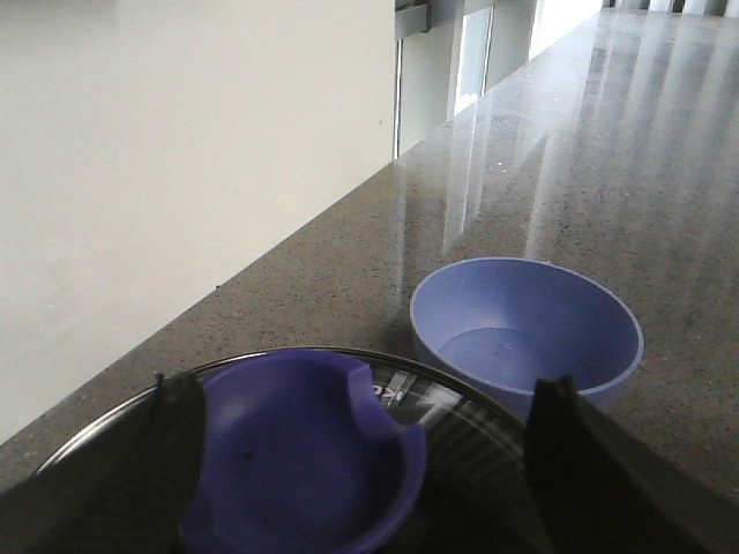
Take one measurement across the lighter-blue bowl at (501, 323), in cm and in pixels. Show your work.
Actual size ≈ 14.4 cm
Edge pixels: (429, 276), (621, 386)
Size in the image = √((621 - 429)² + (386 - 276)²) = 221 px
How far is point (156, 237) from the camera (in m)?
0.422
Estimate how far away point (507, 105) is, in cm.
97.3
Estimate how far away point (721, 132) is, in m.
0.868
